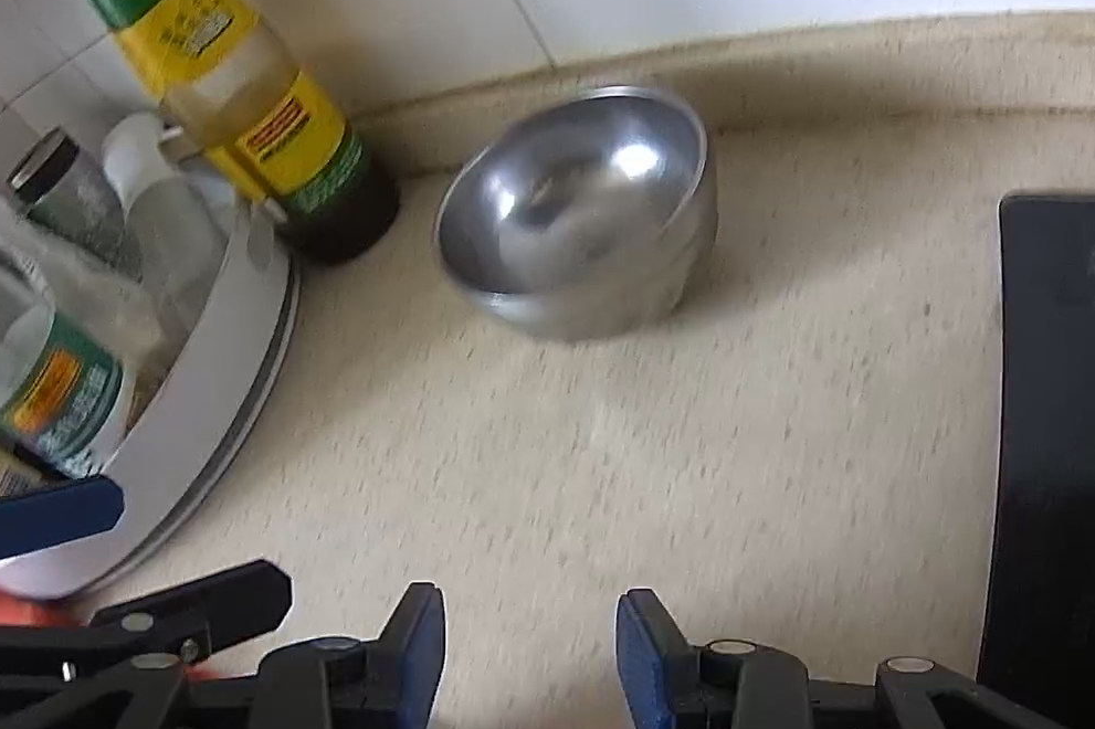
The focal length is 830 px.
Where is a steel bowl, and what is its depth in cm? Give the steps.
Location: (577, 228)
Edges: (448, 277), (713, 168)
Size in the image = sqrt((713 - 448)**2 + (277 - 168)**2) = 287 px
Real size ~ 10.4 cm
Distance from the camera = focal length * real size / size in the image = 830 * 10.4 / 287 = 30.1 cm
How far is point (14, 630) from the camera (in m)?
0.141
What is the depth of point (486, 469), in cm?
32.2
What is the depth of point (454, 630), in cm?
28.8
